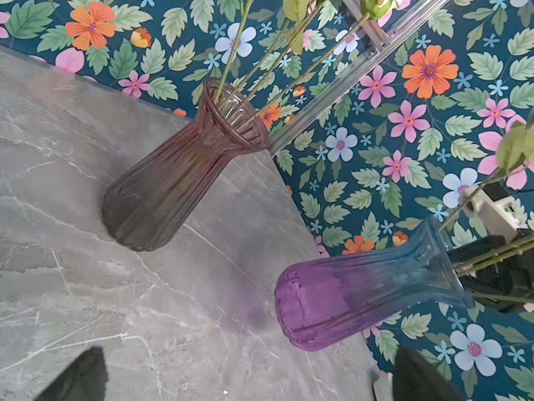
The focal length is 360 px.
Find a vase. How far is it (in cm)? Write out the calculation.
Pixel: (153, 197)
Edge pixels: (118, 241), (248, 101)
Apparent size = √((248 - 118)² + (241 - 101)²) = 191 px
Physical size ≈ 23.1 cm
Distance = focal length × physical size / apparent size = 360 × 23.1 / 191 = 43.5 cm
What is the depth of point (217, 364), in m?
0.460
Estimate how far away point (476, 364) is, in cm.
73.2
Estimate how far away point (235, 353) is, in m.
0.493
